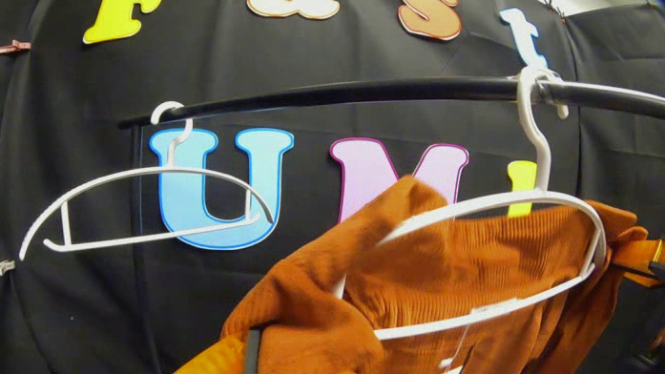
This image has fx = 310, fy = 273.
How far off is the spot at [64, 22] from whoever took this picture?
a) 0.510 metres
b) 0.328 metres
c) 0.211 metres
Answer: a)
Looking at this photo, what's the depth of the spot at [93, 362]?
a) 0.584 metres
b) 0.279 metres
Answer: a)
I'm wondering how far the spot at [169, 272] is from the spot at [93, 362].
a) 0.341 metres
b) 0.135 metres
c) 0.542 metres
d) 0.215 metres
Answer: c)
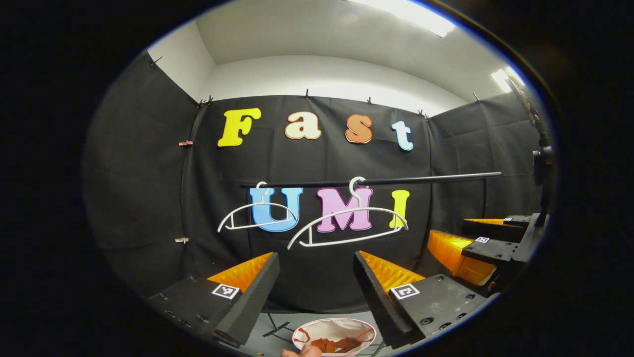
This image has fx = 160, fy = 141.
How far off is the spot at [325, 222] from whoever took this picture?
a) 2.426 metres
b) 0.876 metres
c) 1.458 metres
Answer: b)
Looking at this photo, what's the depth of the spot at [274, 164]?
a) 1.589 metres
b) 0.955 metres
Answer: b)
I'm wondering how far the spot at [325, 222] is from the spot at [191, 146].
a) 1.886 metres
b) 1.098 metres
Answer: b)
